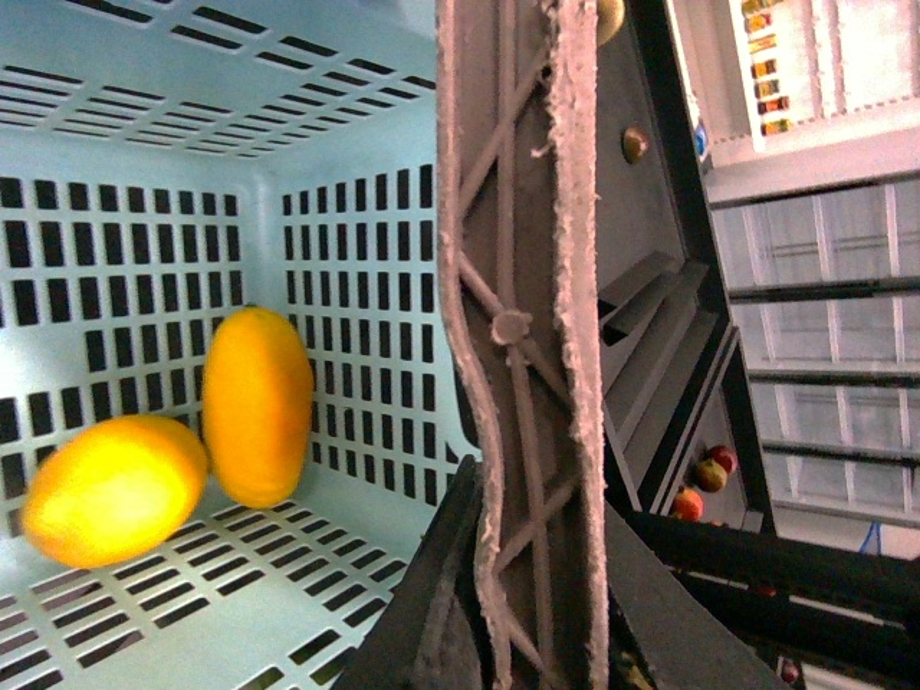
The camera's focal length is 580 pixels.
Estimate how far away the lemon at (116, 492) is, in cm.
27.7
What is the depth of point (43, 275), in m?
0.272
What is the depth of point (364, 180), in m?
0.302
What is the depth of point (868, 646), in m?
0.065
